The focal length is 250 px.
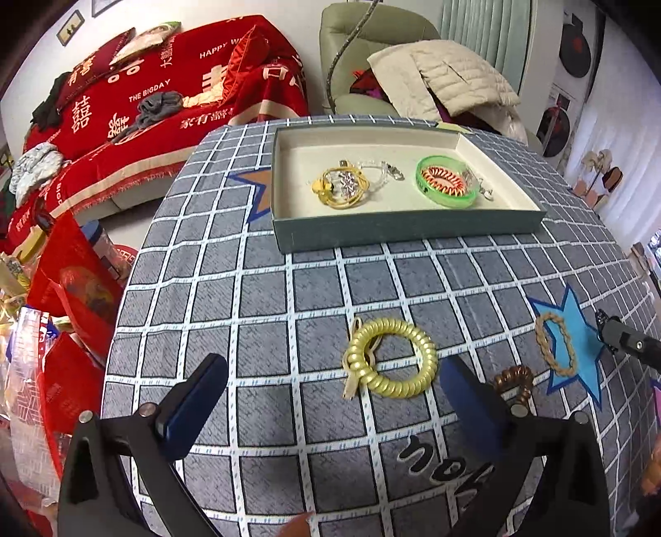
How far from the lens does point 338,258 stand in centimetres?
19.9

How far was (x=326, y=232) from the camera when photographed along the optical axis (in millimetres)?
188

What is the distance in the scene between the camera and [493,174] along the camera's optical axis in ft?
0.916

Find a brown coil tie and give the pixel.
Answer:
(514, 382)

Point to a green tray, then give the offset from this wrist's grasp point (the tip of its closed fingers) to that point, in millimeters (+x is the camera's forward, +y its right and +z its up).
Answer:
(409, 229), offset (69, 63, 78)

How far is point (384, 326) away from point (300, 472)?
0.333ft

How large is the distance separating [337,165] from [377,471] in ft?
0.996

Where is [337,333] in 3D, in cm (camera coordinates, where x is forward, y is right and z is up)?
(16.1, 0.3, -3.2)

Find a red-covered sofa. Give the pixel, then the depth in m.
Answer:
(165, 103), 0.833 m

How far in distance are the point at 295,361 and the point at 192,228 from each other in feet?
0.555

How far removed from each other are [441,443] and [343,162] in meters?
0.268

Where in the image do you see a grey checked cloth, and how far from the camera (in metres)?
(289, 298), 0.176 metres

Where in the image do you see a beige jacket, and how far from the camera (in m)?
[446,79], 0.509 m

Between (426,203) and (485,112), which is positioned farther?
(485,112)

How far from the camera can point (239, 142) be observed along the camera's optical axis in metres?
0.345

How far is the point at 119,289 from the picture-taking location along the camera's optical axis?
0.385 meters

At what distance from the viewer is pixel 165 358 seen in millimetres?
143

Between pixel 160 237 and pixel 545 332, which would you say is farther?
pixel 160 237

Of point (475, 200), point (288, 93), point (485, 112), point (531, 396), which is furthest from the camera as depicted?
point (288, 93)

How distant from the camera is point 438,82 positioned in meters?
0.525

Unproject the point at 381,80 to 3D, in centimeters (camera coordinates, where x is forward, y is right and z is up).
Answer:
(63.7, 16.0, 66.9)

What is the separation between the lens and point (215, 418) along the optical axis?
0.408ft

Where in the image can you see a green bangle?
[446, 182]
